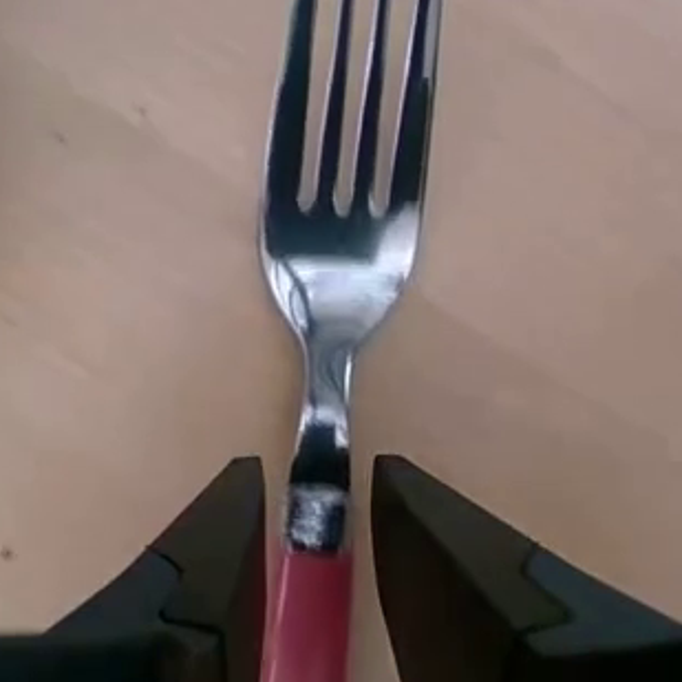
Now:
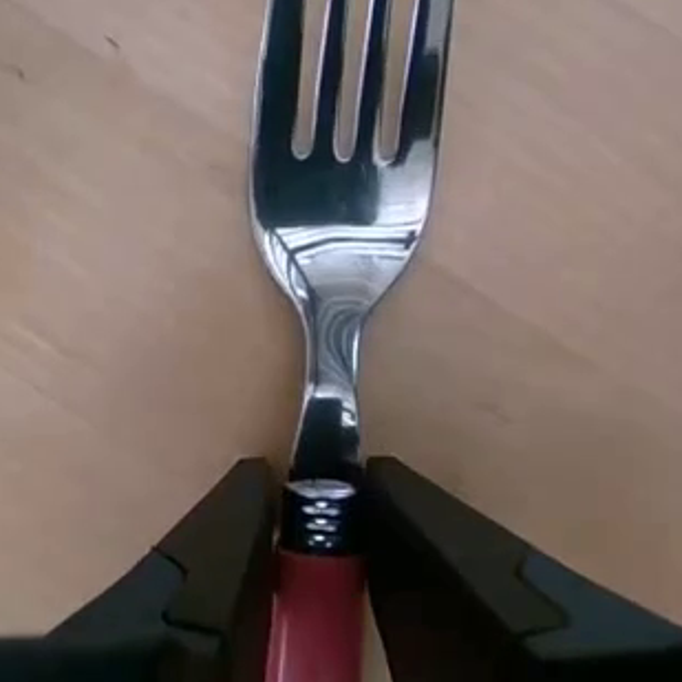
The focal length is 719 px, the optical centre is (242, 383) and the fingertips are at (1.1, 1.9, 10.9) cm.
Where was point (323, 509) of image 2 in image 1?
[316, 510]
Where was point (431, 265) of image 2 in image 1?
[420, 297]
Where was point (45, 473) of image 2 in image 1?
[71, 483]
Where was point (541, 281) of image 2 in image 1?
[516, 312]
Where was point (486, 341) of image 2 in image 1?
[468, 364]
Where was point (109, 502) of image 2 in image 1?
[125, 509]
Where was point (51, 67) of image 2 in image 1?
[88, 133]
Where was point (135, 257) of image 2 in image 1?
[159, 295]
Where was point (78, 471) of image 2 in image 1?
[100, 481]
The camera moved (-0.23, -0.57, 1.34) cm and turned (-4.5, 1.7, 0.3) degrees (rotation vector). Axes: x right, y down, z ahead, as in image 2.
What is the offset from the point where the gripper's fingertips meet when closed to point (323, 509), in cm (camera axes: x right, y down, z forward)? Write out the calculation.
Match in image 1: (316, 510)
Lens distortion: small
With the camera's turn undone = (316, 510) rotated by (4.5, -1.7, -0.3) degrees = (294, 452)
Disparity in y = 452 - 509 = -57 px
Pixels from centre = 452 - 383 = 69 px
Depth = (focal length * move down - pixels from centre * move ahead) / disparity = (719 * (-0.57) - 69 * 1.34) / (-57) = (-409.83 - 92.46) / (-57) = -502.29 / (-57) = 8.8 cm
Right of the camera = (x - centre x) * depth / focal length = (323 - 242) * 8.8 / 719 = 1.0 cm
Down from the camera = (y - centre y) * depth / focal length = (509 - 383) * 8.8 / 719 = 1.5 cm
From the fingertips = (right, down, depth) - fingertips = (1.0, 1.5, 8.8) - (1.1, 1.9, 10.9) = (-0.1, -0.4, -2.1) cm
Would the fingertips close on that exact spot? maybe
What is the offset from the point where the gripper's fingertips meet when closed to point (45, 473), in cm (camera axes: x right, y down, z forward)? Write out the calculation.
Match in image 1: (71, 483)
Lens distortion: small
With the camera's turn undone = (71, 483) rotated by (4.5, -1.7, -0.3) degrees = (50, 427)
Disparity in y = 427 - 473 = -46 px
Pixels from centre = 427 - 383 = 44 px
Depth = (focal length * move down - pixels from centre * move ahead) / disparity = (719 * (-0.57) - 44 * 1.34) / (-46) = (-409.83 - 58.96) / (-46) = -468.79 / (-46) = 10.2 cm
Right of the camera = (x - centre x) * depth / focal length = (45 - 242) * 10.2 / 719 = -2.8 cm
Down from the camera = (y - centre y) * depth / focal length = (473 - 383) * 10.2 / 719 = 1.3 cm
From the fingertips = (right, down, depth) - fingertips = (-2.8, 1.3, 10.2) - (1.1, 1.9, 10.9) = (-3.9, -0.6, -0.7) cm
Would the fingertips close on that exact spot? maybe
